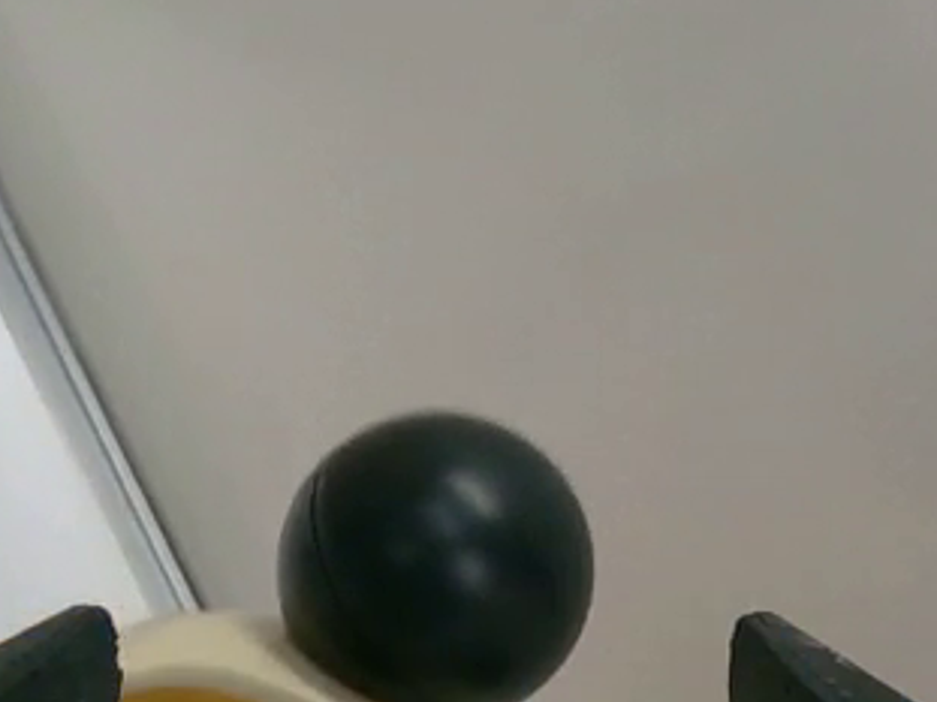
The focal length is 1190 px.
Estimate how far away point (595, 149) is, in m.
0.549
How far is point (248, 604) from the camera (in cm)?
69.6
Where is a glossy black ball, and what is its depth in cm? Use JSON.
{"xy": [432, 576], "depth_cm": 24.2}
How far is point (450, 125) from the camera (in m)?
0.589
